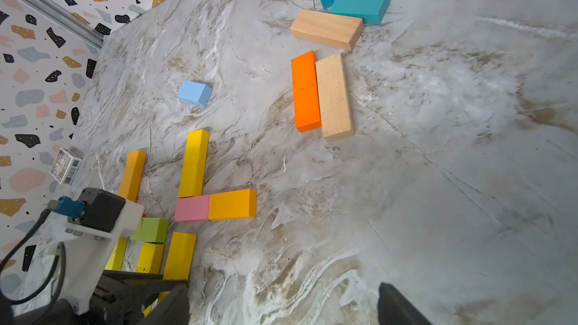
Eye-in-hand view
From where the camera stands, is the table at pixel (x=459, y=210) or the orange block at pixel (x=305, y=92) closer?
table
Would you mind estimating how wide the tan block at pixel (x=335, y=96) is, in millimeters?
30
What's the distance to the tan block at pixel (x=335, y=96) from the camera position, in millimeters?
242
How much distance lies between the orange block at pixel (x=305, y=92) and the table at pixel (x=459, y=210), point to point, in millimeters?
178
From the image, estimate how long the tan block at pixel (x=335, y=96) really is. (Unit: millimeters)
91
